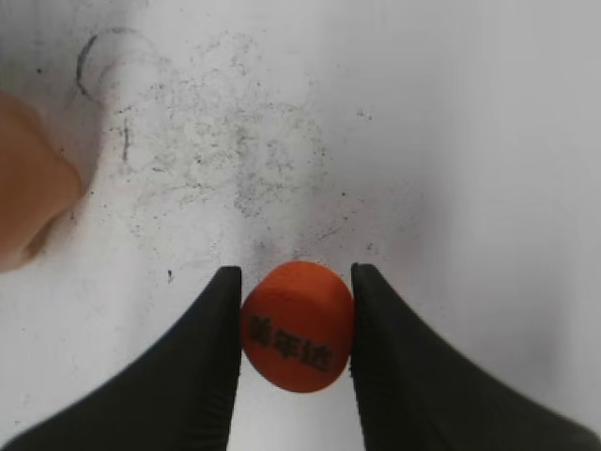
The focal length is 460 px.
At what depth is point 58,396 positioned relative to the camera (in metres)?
0.157

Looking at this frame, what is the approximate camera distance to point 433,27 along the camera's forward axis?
0.161 metres

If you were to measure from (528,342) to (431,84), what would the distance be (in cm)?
9.2

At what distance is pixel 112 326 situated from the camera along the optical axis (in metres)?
0.158

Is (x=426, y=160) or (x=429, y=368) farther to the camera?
(x=426, y=160)

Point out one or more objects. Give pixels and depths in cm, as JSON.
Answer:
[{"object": "orange cap", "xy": [298, 325], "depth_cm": 10.4}]

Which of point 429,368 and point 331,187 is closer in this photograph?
point 429,368

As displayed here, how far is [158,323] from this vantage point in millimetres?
157

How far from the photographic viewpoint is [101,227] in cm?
16.0

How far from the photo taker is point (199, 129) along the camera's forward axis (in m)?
0.161

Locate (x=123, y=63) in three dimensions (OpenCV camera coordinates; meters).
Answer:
(-0.063, -0.051, 0.163)

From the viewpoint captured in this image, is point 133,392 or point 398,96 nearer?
point 133,392

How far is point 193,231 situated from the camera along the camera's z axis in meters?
0.159

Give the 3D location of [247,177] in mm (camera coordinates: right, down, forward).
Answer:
(-19, -11, 159)

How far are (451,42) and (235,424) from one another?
0.487 feet

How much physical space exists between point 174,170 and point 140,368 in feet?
0.312

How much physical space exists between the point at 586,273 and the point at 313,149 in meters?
0.099

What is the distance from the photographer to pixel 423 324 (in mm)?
89
